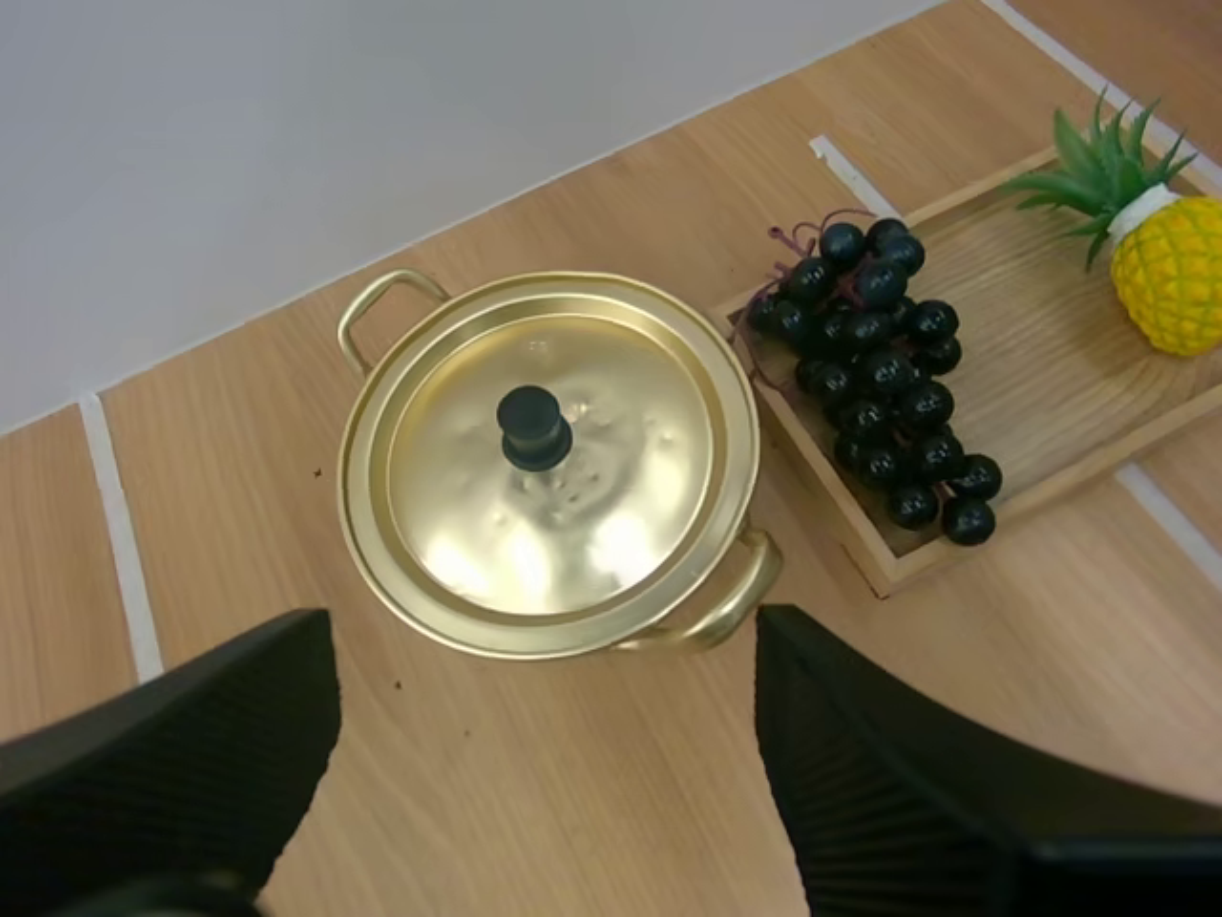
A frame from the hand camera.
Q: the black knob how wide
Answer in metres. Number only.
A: 0.024
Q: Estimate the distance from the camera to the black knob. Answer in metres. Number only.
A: 0.270
